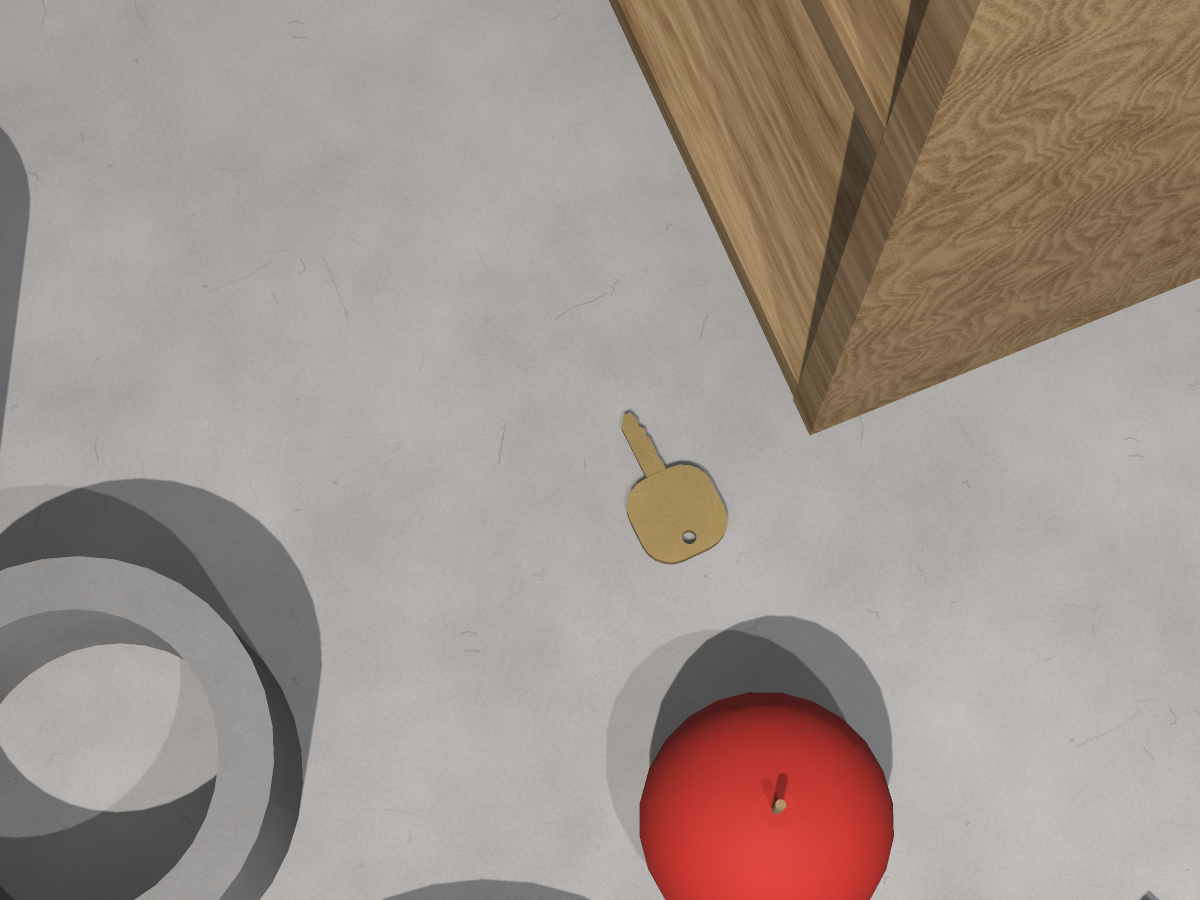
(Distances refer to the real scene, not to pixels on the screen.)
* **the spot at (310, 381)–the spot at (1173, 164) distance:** 243 mm
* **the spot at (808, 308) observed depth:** 531 mm
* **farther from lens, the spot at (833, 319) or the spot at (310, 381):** The spot at (310, 381)
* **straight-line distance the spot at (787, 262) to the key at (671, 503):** 77 mm
